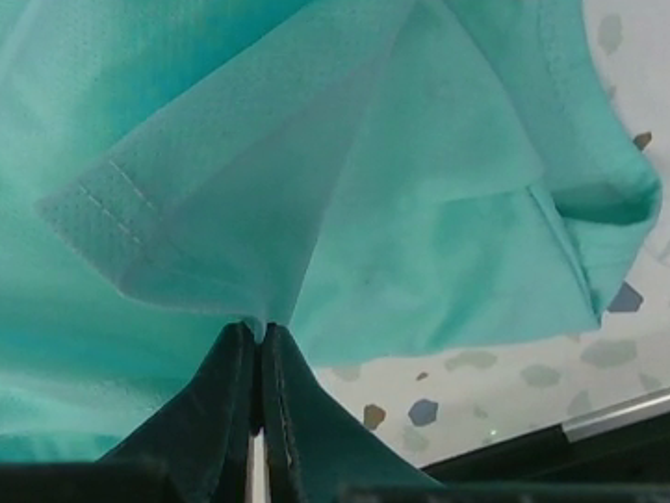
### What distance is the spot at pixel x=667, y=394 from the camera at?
29.9 centimetres

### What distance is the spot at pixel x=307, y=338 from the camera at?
26.8 centimetres

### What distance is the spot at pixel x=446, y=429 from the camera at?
31.1 centimetres

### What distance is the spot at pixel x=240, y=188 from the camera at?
15.3 centimetres

